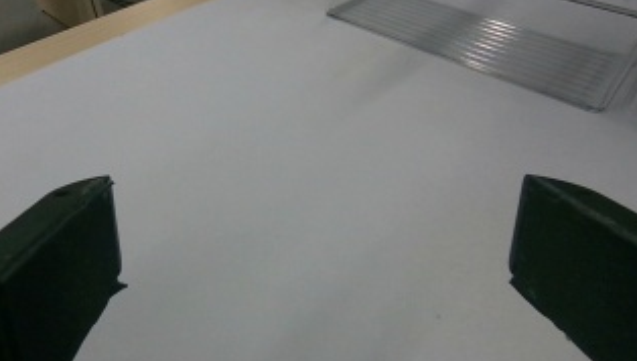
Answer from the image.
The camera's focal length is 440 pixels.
measured depth of point (390, 305): 8.6 in
depth at point (435, 329): 8.3 in
farther from viewpoint point (457, 169) vs point (171, 92): Point (171, 92)
point (171, 92) to point (390, 305) straight line: 9.0 in
